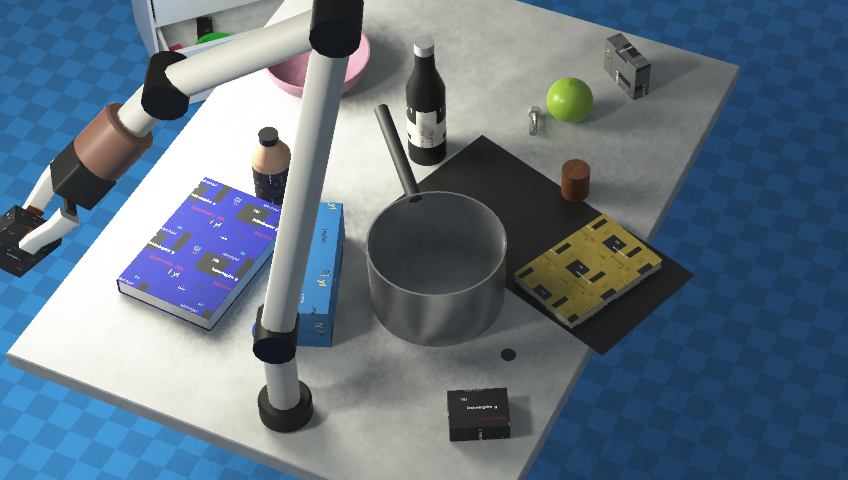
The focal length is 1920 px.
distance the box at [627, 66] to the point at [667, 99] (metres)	0.1
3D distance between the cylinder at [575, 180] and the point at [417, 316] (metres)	0.4
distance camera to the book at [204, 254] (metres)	2.8
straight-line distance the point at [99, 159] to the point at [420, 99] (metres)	0.7
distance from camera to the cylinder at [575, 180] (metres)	2.9
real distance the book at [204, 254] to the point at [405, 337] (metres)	0.3
